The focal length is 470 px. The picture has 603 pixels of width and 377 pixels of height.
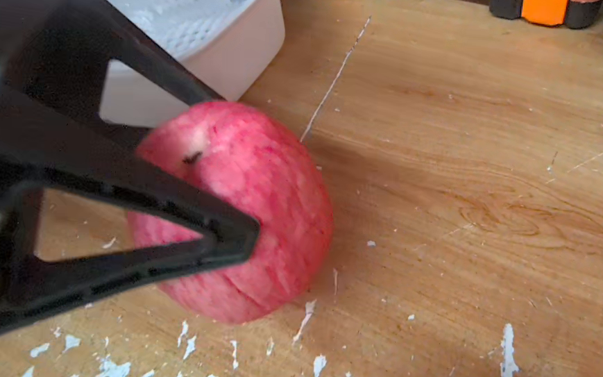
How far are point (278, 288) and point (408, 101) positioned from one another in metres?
0.187

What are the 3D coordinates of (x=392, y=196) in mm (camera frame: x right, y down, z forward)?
(58, 4, 285)

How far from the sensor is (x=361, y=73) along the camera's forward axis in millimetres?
363

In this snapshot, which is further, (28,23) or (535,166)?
(535,166)

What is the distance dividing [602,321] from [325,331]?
0.454 ft

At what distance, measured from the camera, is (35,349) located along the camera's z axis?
0.282 meters

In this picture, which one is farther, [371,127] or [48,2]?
[371,127]

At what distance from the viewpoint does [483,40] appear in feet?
1.176

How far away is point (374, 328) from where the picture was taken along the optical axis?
24.0cm

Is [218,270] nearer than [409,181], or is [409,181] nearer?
[218,270]

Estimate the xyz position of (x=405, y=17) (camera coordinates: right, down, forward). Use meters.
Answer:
(0.094, -0.144, 0.400)

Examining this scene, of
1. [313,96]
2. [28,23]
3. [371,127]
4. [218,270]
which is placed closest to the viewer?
[28,23]

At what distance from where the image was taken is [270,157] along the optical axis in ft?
0.603

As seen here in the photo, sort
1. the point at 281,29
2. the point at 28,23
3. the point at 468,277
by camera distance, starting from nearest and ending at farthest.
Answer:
the point at 28,23 < the point at 468,277 < the point at 281,29

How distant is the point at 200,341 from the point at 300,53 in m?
0.228

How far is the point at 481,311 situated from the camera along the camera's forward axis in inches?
9.02

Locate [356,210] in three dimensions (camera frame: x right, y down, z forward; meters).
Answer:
(0.035, 0.012, 0.285)

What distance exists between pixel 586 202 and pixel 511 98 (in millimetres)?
96

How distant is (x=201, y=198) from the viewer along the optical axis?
16.3 cm

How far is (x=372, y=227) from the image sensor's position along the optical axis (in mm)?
275

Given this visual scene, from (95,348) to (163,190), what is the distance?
150 millimetres

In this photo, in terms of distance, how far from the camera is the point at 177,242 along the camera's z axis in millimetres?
174

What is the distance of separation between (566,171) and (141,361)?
255 millimetres
